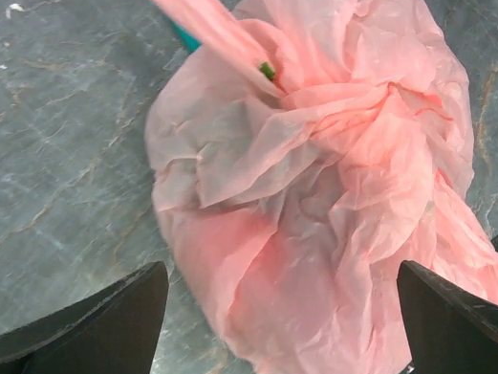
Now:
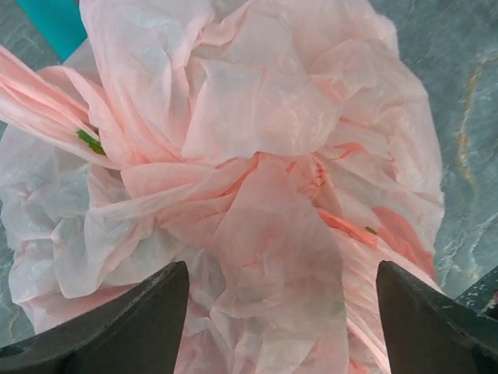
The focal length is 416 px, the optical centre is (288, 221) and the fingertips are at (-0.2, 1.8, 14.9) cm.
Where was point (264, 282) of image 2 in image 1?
[387, 176]
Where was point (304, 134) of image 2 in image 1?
[421, 76]
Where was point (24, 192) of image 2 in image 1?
[176, 122]
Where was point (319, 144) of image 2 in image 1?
[430, 87]
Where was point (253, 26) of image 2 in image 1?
[385, 6]
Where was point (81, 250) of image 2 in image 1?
[232, 159]
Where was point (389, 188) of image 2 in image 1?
[442, 146]
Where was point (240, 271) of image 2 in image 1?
[369, 169]
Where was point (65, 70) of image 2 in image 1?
[259, 22]
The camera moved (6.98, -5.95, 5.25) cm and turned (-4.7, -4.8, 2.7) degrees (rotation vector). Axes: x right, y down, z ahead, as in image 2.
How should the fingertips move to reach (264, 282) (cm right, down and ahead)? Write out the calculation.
In image 1: (387, 176)
Lens distortion: small
With the camera's turn undone = (387, 176) rotated by (4.7, 4.8, -2.7) degrees = (423, 134)
Parallax in x = 423 - 264 = 159 px
Pixels from centre = 423 - 288 = 135 px
Depth = (focal length × move right - pixels from centre × move ahead) / parallax = (416 × 6.98 - 135 × 5.25) / 159 = (2903.68 - 708.75) / 159 = 2194.93 / 159 = 13.8 cm
Right of the camera = (x - centre x) × depth / focal length = (264 - 288) × 13.8 / 416 = -0.8 cm
Down from the camera = (y - centre y) × depth / focal length = (282 - 221) × 13.8 / 416 = 2.0 cm
Offset = (right, down, depth) - fingertips = (-0.8, 2.0, 13.8) - (-0.2, 1.8, 14.9) = (-0.6, 0.2, -1.1) cm
Would closing now pinch that exact spot? yes
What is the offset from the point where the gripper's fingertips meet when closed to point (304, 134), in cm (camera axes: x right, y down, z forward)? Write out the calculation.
In image 1: (421, 76)
Lens distortion: small
With the camera's turn undone = (421, 76) rotated by (4.7, 4.8, -2.7) degrees = (458, 24)
Parallax in x = 458 - 304 = 154 px
Pixels from centre = 458 - 288 = 170 px
Depth = (focal length × move right - pixels from centre × move ahead) / parallax = (416 × 6.98 - 170 × 5.25) / 154 = (2903.68 - 892.5) / 154 = 2011.18 / 154 = 13.1 cm
Right of the camera = (x - centre x) × depth / focal length = (304 - 288) × 13.1 / 416 = 0.5 cm
Down from the camera = (y - centre y) × depth / focal length = (134 - 221) × 13.1 / 416 = -2.7 cm
Offset = (right, down, depth) - fingertips = (0.5, -2.7, 13.1) - (-0.2, 1.8, 14.9) = (0.7, -4.5, -1.8) cm
Would closing now pinch that exact spot? no
